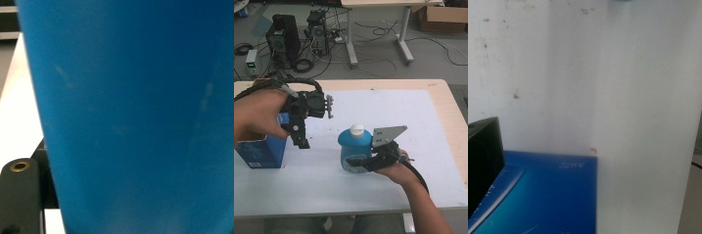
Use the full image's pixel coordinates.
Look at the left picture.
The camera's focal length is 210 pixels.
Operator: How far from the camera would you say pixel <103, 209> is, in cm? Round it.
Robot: Roughly 6cm from the viewpoint.
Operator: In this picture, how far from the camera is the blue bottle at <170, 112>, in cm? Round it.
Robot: The blue bottle at <170, 112> sits about 4cm away.
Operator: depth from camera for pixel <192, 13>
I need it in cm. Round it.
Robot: The depth is 3cm.
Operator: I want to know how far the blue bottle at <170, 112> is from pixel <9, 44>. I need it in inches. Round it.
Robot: About 81in, straight-line.
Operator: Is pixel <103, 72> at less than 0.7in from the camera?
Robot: nope
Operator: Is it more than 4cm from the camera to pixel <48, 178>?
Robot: yep
